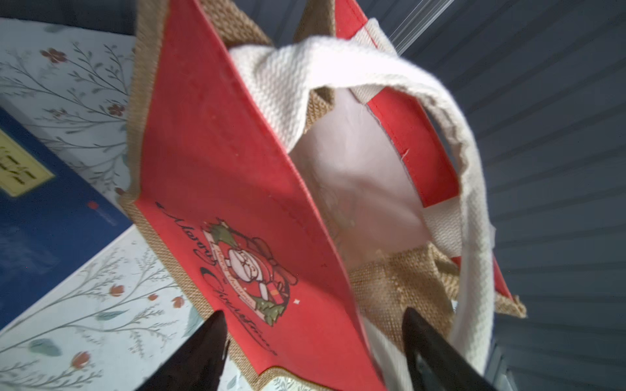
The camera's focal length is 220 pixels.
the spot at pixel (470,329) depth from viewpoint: 0.09 m
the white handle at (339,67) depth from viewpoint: 0.08 m
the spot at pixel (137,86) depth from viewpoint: 0.11 m
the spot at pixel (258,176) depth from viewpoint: 0.09 m
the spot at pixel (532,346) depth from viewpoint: 0.48 m
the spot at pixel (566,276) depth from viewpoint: 0.42 m
